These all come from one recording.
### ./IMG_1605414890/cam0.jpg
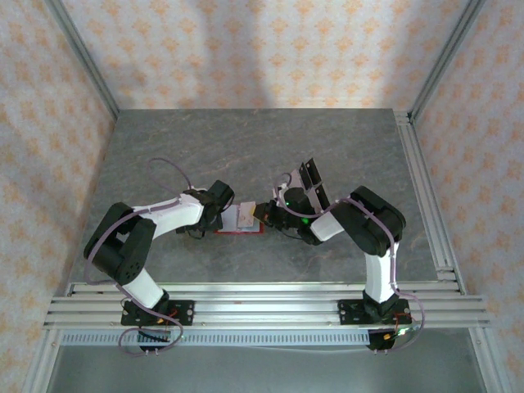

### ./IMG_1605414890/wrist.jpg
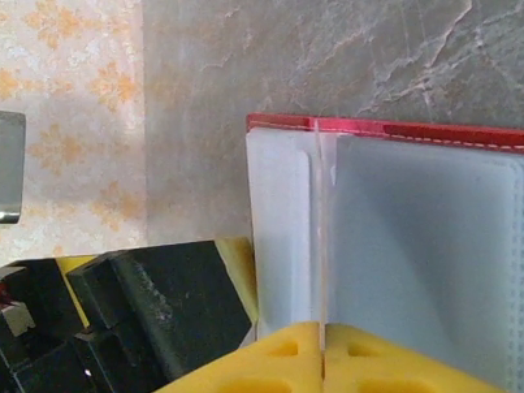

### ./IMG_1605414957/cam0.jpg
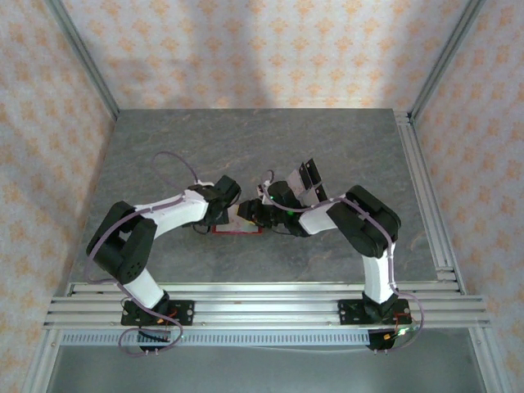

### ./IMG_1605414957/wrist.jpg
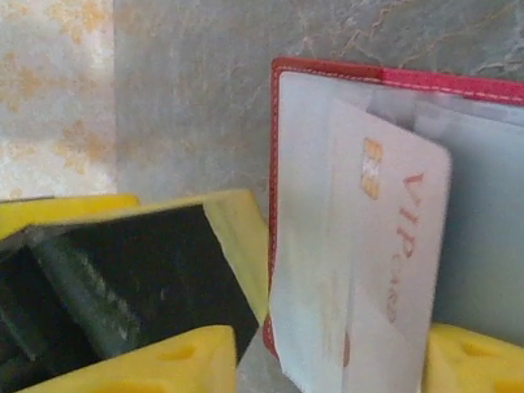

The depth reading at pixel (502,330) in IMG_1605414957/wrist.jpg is 0.090 metres.
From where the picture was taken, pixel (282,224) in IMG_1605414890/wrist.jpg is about 0.167 metres away.
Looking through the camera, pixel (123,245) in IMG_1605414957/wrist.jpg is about 0.113 metres away.
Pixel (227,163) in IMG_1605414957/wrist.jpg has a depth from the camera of 0.235 metres.
